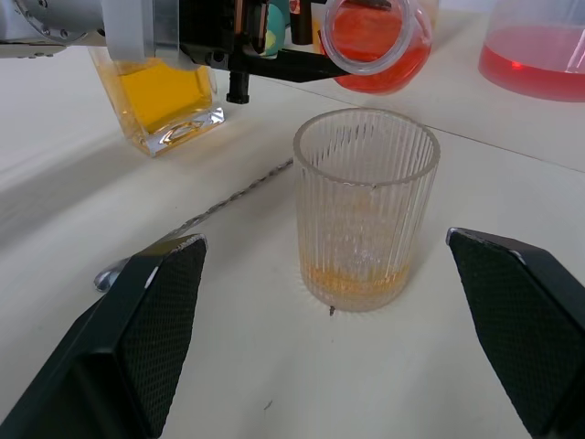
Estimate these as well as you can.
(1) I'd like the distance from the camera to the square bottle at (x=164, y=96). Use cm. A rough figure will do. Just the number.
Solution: 31
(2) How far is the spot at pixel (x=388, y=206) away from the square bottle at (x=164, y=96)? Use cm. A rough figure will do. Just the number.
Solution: 24
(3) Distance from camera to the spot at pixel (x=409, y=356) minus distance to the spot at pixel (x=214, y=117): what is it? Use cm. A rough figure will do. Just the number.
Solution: -18
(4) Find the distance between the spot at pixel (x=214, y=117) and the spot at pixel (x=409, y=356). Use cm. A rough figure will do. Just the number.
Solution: 28
